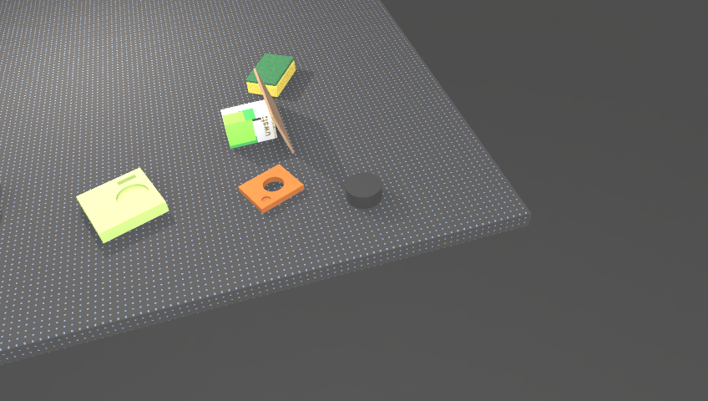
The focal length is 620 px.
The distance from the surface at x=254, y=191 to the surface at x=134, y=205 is 17.8 centimetres.
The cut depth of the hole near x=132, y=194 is 0.5 centimetres.
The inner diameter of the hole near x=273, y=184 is 3.3 centimetres.
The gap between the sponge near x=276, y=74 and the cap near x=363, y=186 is 27.8 centimetres.
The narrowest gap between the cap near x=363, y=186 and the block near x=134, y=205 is 26.6 centimetres.
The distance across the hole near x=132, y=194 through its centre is 4.9 centimetres.
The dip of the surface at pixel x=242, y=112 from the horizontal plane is 0°.
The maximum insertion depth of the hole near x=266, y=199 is 0.3 centimetres.
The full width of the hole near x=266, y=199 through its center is 1.4 centimetres.
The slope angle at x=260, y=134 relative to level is 90°.
